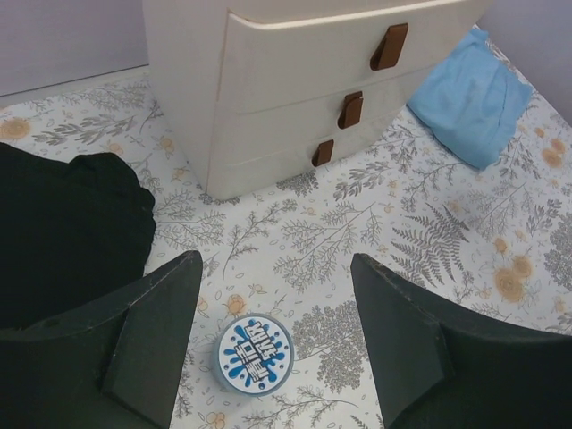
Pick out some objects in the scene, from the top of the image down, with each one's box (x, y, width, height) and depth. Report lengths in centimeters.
- white drawer cabinet: [144, 0, 348, 198]; 25.4 cm
- blue cloth: [408, 29, 124, 141]; 51.5 cm
- black cloth: [0, 143, 156, 186]; 32.9 cm
- round white blue tin: [213, 314, 81, 82]; 28.0 cm

